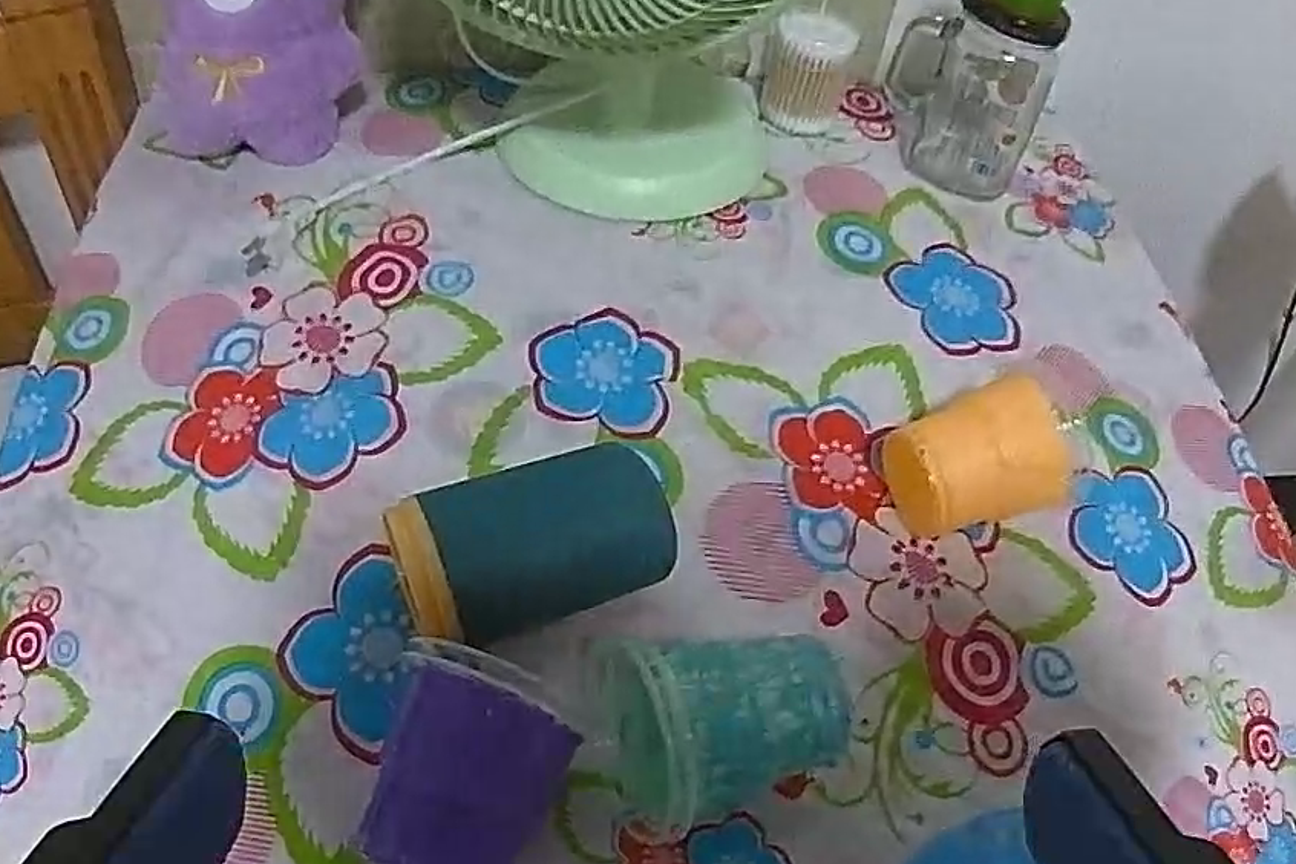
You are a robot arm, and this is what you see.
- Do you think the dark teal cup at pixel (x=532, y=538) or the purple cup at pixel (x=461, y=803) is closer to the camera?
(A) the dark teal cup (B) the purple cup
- B
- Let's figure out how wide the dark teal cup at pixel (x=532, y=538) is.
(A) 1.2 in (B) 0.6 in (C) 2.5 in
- C
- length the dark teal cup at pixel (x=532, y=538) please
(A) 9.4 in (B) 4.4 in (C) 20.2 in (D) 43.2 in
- B
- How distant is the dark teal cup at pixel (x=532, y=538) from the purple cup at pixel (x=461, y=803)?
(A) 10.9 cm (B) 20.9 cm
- A
